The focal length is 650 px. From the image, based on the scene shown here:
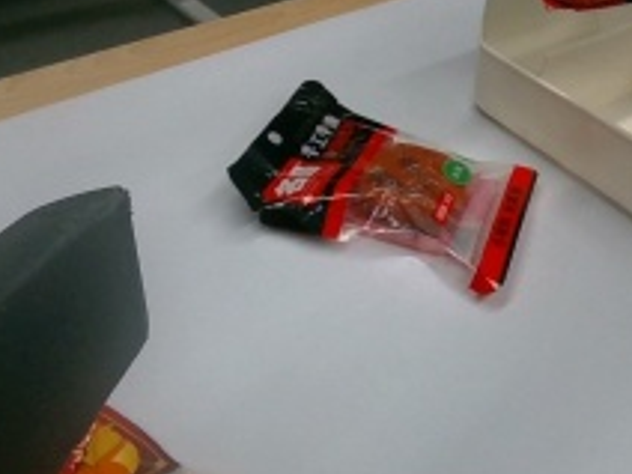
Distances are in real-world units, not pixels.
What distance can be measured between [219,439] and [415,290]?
11.7 cm

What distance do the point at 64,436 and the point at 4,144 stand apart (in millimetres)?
345

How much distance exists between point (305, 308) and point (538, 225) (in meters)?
0.144

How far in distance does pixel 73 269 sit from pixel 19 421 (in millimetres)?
17

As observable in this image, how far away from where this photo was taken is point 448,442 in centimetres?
25.6

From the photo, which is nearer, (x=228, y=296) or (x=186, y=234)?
(x=228, y=296)

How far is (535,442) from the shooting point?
25.6 cm

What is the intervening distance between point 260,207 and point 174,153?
0.079m

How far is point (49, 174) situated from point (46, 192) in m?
0.015

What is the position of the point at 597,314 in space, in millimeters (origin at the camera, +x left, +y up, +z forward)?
(-141, -39, 307)

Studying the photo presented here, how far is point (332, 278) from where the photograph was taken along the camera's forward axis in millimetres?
318

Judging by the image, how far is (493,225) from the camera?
1.088 feet

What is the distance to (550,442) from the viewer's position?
25.6 cm

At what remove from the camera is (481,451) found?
0.830 ft

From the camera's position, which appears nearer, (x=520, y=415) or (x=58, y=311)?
(x=58, y=311)

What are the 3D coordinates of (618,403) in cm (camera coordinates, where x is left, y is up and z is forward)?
(-13.4, -7.4, 27.0)

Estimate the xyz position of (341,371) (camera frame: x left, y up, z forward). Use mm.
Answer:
(-12, -58, 279)

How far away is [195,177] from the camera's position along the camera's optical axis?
0.368 metres

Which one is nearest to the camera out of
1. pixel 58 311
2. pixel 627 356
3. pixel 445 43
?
pixel 58 311

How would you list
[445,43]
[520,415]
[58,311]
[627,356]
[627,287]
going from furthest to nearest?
[445,43]
[627,287]
[627,356]
[520,415]
[58,311]

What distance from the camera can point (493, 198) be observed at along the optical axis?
1.136ft

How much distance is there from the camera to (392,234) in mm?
331

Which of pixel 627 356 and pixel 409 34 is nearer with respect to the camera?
pixel 627 356
